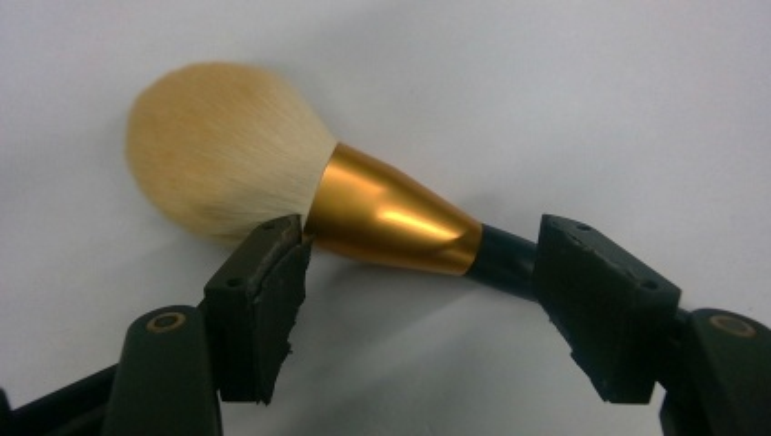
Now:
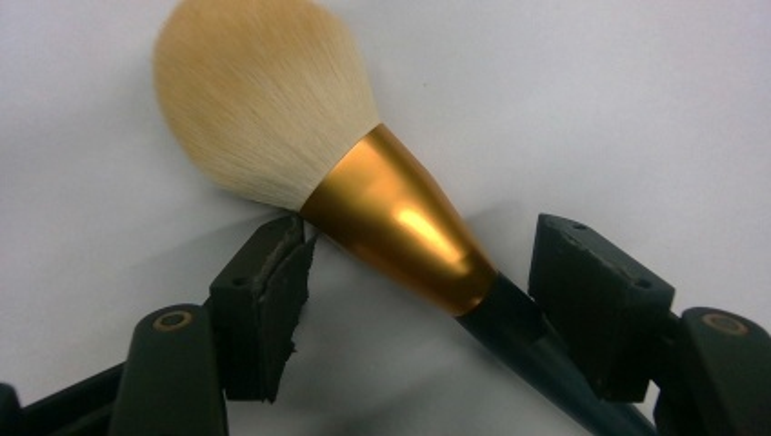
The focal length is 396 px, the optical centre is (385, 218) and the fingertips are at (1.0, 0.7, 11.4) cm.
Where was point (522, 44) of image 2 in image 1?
[495, 56]
